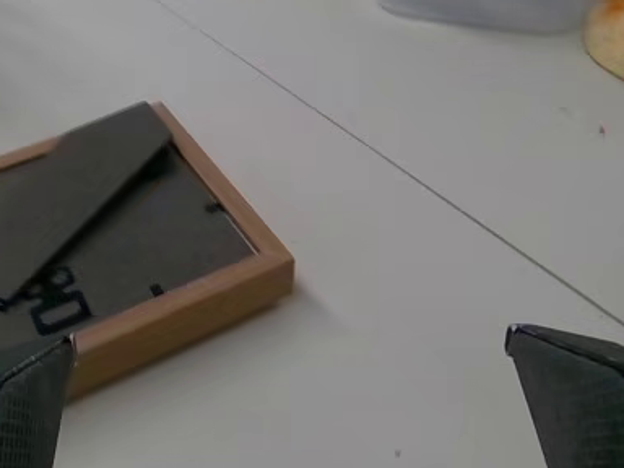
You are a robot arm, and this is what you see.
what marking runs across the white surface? a thin dark diagonal line
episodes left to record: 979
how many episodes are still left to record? there are 979 episodes left to record.
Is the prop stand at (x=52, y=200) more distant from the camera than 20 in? nope
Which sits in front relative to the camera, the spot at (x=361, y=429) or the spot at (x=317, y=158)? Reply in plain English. Depth-wise, of the spot at (x=361, y=429) and the spot at (x=317, y=158), the nearer is the spot at (x=361, y=429).
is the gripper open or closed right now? wide open
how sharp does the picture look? a bit soft and blurry
